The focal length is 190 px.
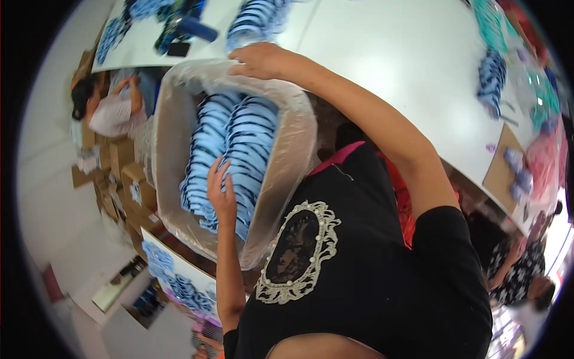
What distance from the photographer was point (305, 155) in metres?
0.47

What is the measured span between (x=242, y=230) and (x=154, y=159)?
38.6 centimetres

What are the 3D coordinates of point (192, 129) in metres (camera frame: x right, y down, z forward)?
(-0.371, -0.180, 0.547)

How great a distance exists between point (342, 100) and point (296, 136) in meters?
0.17

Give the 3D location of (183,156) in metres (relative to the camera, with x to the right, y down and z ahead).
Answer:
(-0.423, -0.093, 0.578)

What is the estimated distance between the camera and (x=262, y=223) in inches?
18.97

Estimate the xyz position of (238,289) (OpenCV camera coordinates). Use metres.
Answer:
(-0.155, 0.275, 0.397)

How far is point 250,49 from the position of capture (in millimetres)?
242

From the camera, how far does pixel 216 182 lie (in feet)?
1.33

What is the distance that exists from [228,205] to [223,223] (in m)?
0.05

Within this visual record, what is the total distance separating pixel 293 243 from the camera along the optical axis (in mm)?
325

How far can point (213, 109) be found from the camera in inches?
19.99

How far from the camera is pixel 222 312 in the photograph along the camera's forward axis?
34.8 cm

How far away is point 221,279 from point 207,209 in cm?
29.5

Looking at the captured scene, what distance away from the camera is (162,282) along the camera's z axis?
1417 mm

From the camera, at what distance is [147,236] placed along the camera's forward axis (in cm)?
116.5
